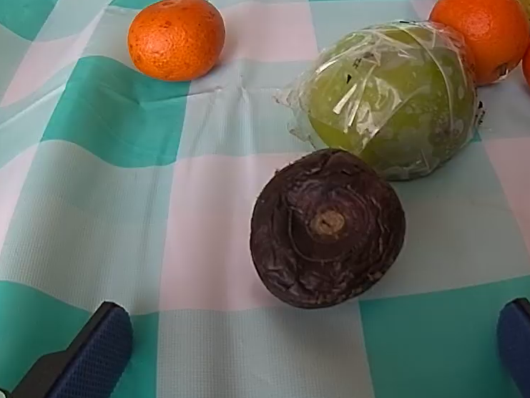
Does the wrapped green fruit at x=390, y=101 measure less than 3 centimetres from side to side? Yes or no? No.
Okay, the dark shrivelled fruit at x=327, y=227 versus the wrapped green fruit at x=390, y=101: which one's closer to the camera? The dark shrivelled fruit, it seems.
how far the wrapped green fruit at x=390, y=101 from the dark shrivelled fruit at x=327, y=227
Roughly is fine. Estimated: 5 centimetres.
